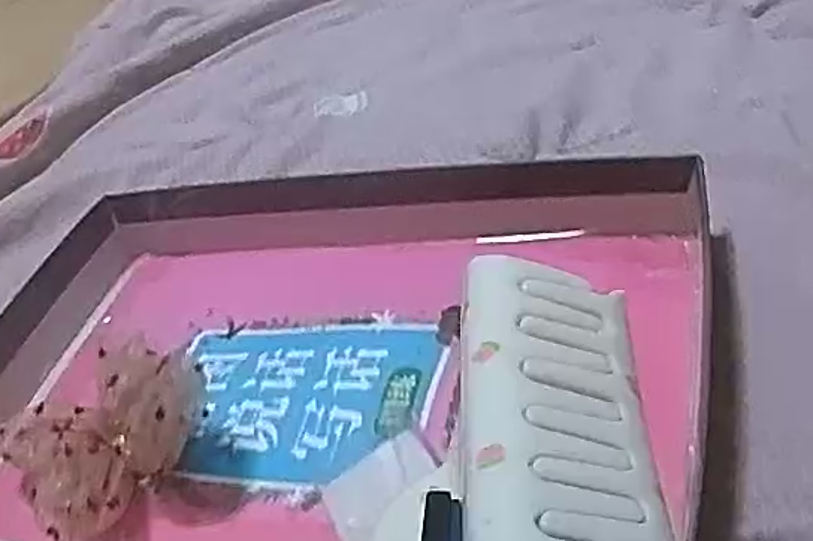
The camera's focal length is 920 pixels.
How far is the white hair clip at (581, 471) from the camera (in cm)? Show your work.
Physical size ≈ 2.8 cm
Endpoints: (451, 485), (654, 464)
Size in the image = √((654 − 451)² + (485 − 464)²) = 204 px
Distance from the camera = focal length × physical size ÷ size in the image = 920 × 2.8 ÷ 204 = 12.6 cm
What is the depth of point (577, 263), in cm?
39.1
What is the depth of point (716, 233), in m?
0.38
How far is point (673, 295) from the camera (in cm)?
36.4
